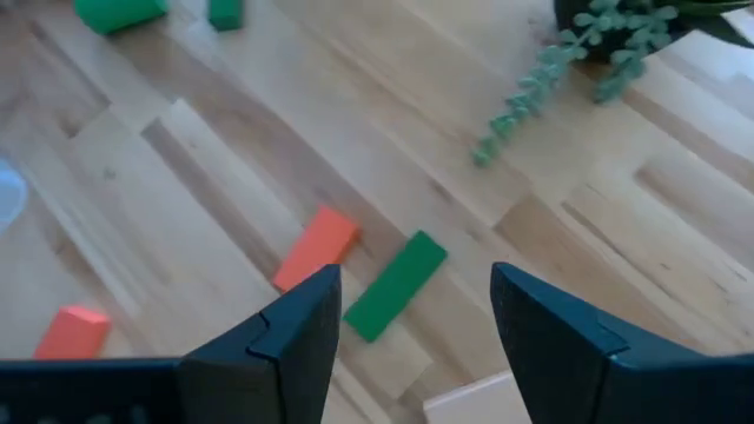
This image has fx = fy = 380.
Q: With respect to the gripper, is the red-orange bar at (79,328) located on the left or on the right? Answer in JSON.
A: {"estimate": "left"}
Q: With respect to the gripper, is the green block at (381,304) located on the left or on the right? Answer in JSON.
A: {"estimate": "left"}
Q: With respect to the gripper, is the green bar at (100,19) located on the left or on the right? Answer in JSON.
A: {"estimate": "left"}
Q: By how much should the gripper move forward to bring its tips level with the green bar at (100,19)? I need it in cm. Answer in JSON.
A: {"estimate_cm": 25.2}
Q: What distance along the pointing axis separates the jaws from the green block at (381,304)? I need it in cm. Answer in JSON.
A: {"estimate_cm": 11.2}
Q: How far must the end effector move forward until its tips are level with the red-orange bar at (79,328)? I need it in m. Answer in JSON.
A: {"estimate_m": 0.116}
